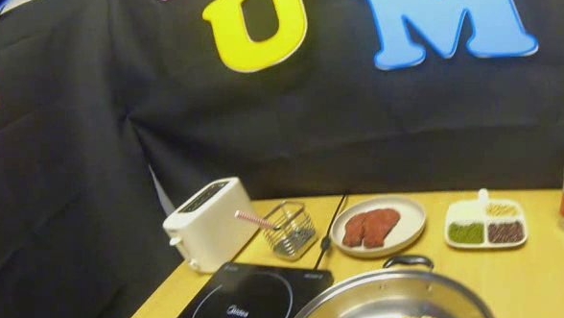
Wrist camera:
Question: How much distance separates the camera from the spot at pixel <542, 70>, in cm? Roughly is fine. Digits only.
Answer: 43

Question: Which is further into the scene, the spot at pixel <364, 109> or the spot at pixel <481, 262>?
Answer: spot at pixel <364, 109>

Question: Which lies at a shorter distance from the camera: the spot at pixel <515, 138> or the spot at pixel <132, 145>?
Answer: spot at pixel <515, 138>

